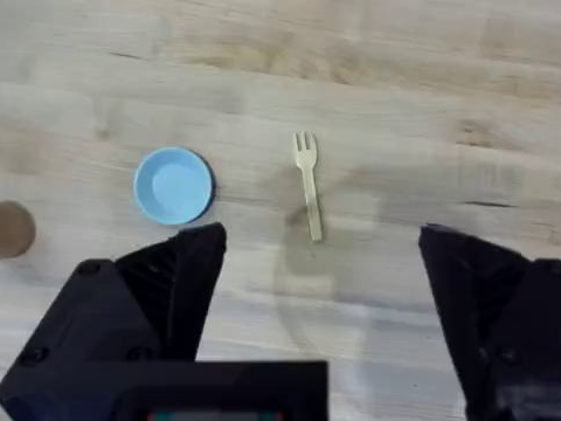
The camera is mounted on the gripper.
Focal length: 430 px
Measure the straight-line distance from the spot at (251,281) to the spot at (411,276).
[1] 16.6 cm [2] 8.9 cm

1

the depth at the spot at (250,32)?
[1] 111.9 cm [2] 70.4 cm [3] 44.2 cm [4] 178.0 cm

3

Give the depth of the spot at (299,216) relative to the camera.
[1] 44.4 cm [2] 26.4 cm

1

